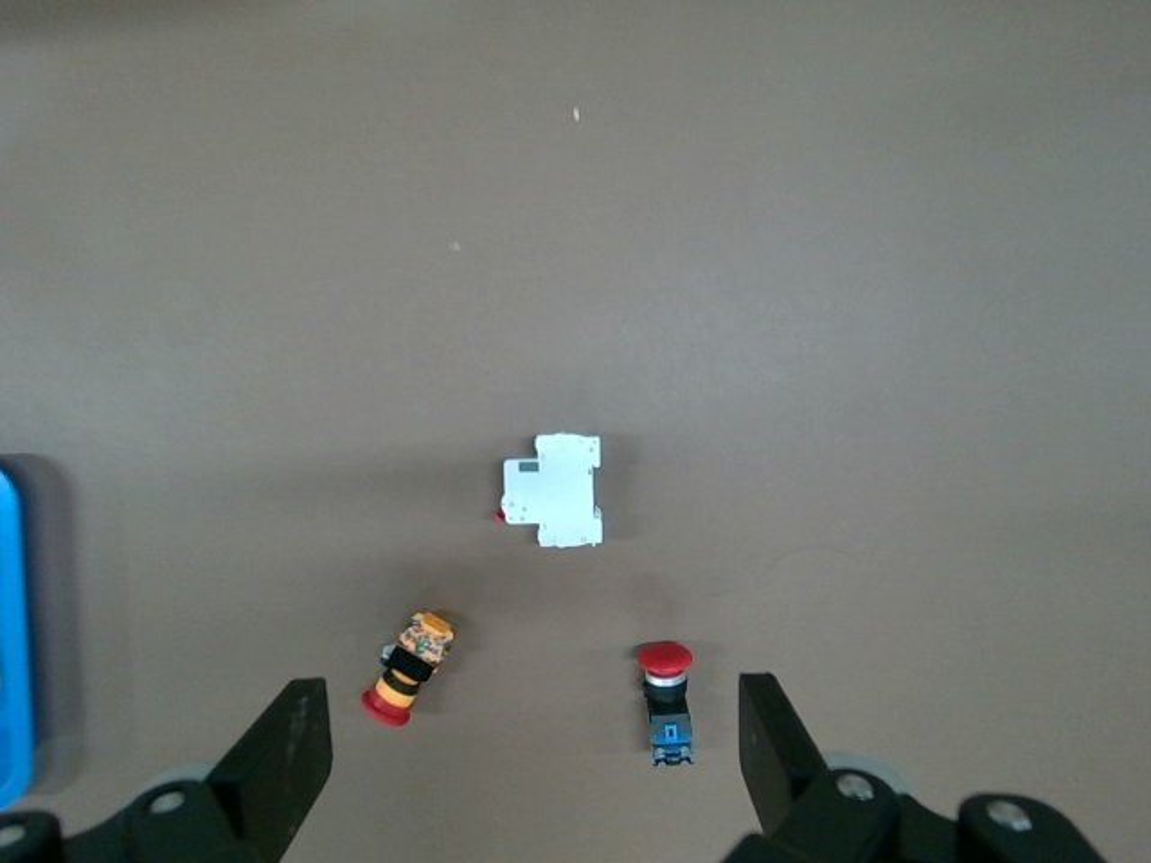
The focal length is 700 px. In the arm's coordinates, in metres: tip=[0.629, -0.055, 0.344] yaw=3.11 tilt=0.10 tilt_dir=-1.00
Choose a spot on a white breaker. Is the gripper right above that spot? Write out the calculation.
White breaker: at (556, 491)
Spot straight below the gripper: (586, 506)
Gap right in the image ≈ -0.020 m
Gap up in the image ≈ 0.010 m
Image right, in the arm's axes = (cos(yaw), sin(yaw)) = (cos(3.11), sin(3.11)) = (-1.000, 0.032)
Image up, in the arm's axes = (-sin(yaw), cos(yaw)) = (-0.032, -1.000)
Move = gap right × image right + gap up × image up = -0.020 × (-1.000, 0.032) + 0.010 × (-0.032, -1.000) = (0.020, -0.011) m
New position = tip + move = (0.629, -0.055) + (0.020, -0.011) = (0.649, -0.066) m
Length of the move = √(0.020² + (-0.011)²) = 0.023 m
Lined up (within 0.02 m)? 0.023 ≥ 0.02, so no
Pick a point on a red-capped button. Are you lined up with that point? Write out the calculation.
Red-capped button: at (669, 698)
Spot straight below the gripper: (586, 506)
Gap right in the image ≈ 0.055 m
Gap up in the image ≈ -0.135 m
Image right, in the arm's axes = (cos(yaw), sin(yaw)) = (cos(3.11), sin(3.11)) = (-1.000, 0.032)
Image up, in the arm's axes = (-sin(yaw), cos(yaw)) = (-0.032, -1.000)
Move = gap right × image right + gap up × image up = 0.055 × (-1.000, 0.032) + (-0.135) × (-0.032, -1.000) = (-0.051, 0.137) m
New position = tip + move = (0.629, -0.055) + (-0.051, 0.137) = (0.578, 0.082) m
Length of the move = √((-0.051)² + 0.137²) = 0.146 m
Lined up (within 0.02 m)? 0.146 ≥ 0.02, so no
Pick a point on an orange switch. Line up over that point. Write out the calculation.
Orange switch: at (409, 664)
Spot straight below the gripper: (586, 506)
Gap right in the image ≈ -0.129 m
Gap up in the image ≈ -0.112 m
Image right, in the arm's axes = (cos(yaw), sin(yaw)) = (cos(3.11), sin(3.11)) = (-1.000, 0.032)
Image up, in the arm's axes = (-sin(yaw), cos(yaw)) = (-0.032, -1.000)
Move = gap right × image right + gap up × image up = -0.129 × (-1.000, 0.032) + (-0.112) × (-0.032, -1.000) = (0.133, 0.108) m
New position = tip + move = (0.629, -0.055) + (0.133, 0.108) = (0.762, 0.053) m
Length of the move = √(0.133² + 0.108²) = 0.171 m
Lined up already (within 0.02 m)? 0.171 ≥ 0.02, so no
